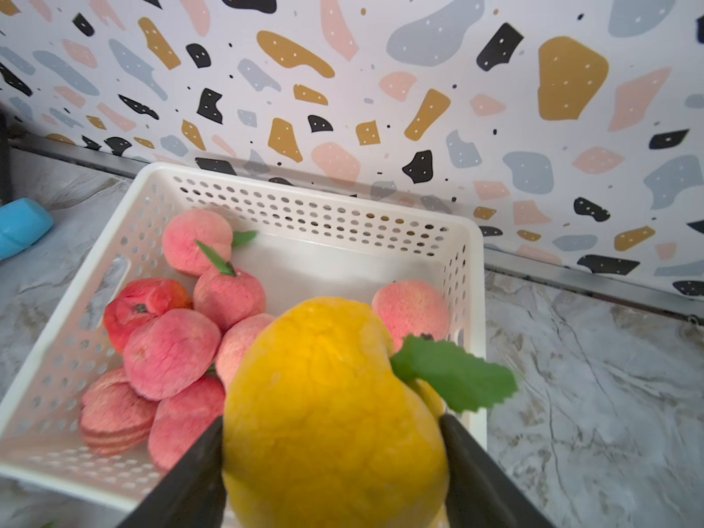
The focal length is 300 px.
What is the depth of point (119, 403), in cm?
23.4
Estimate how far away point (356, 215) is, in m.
0.297
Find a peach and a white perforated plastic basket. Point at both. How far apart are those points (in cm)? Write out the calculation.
Peach: pixel (170, 350), depth: about 21.0 cm
White perforated plastic basket: pixel (334, 244), depth: about 34.9 cm
Difference in the image plane: about 13.9 cm
Depth difference = 34.9 - 21.0 = 13.9 cm
Distance = sqrt(difference in the image plane^2 + depth difference^2) = sqrt(13.9^2 + 13.9^2) = 19.7 cm
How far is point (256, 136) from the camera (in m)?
0.334
